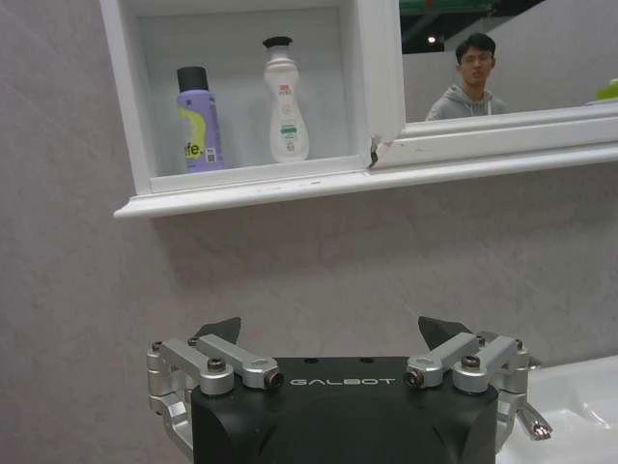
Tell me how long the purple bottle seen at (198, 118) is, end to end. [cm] Roughly 12 centimetres.
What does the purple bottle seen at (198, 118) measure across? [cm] 4 centimetres wide.
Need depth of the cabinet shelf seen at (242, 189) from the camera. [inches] Somewhere near 17 inches.
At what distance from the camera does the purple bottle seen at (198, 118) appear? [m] Close to 0.45 metres.
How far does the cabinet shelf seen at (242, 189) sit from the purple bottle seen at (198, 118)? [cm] The distance is about 10 centimetres.
